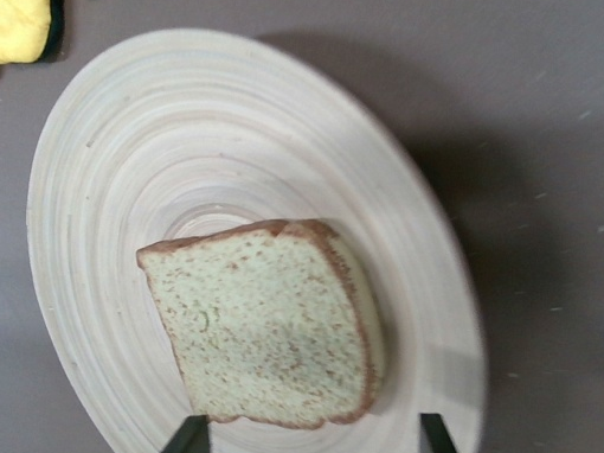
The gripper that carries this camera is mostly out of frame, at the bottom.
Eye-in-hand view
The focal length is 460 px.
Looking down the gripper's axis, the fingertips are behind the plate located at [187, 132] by 85 mm.
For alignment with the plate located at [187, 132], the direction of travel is left.
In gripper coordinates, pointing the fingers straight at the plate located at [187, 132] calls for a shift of 68 mm left and 118 mm up.
